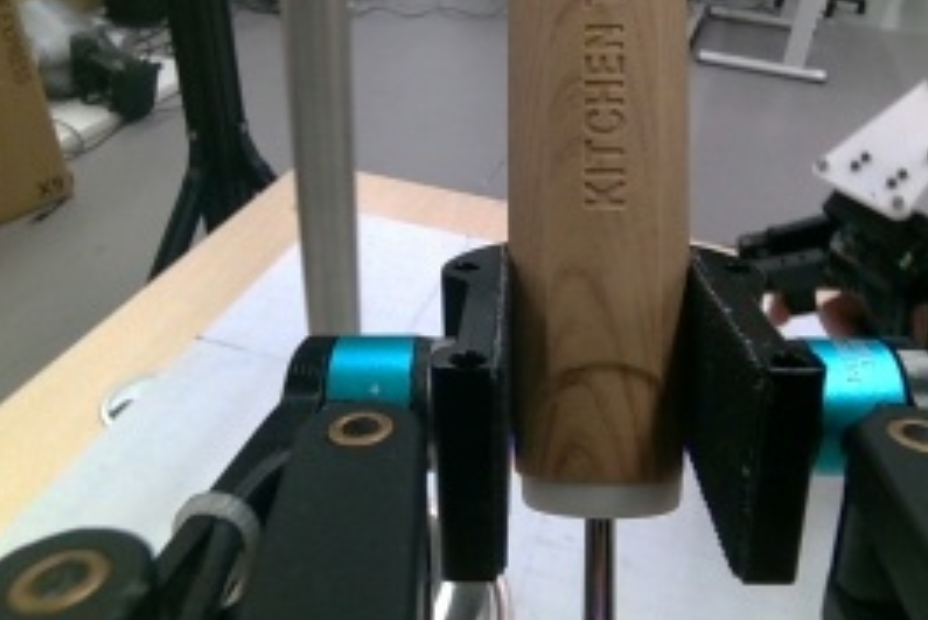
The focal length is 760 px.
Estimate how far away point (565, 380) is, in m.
0.093
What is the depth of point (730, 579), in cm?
39.7
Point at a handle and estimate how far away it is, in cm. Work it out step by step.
Location: (597, 232)
Edge pixels: (509, 185), (684, 185)
Size in pixels = 684 - 509 = 175 px
True size ~ 2.2 cm
Distance from the camera = focal length * true size / size in pixels = 760 * 2.2 / 175 = 9.6 cm
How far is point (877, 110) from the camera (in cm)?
287.5
